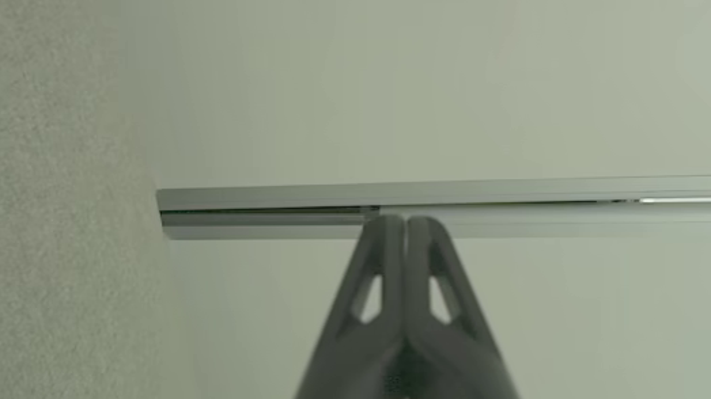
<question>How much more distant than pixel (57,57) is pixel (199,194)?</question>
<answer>44.9 cm.</answer>
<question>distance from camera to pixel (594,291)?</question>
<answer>78.9 cm.</answer>
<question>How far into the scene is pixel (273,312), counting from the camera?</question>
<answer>83.4 cm.</answer>
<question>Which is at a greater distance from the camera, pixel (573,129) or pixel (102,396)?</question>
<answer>Pixel (573,129).</answer>
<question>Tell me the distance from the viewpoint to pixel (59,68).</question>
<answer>31.9 cm.</answer>
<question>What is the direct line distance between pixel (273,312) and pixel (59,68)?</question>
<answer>55.3 cm.</answer>
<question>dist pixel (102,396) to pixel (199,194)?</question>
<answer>43.8 cm.</answer>
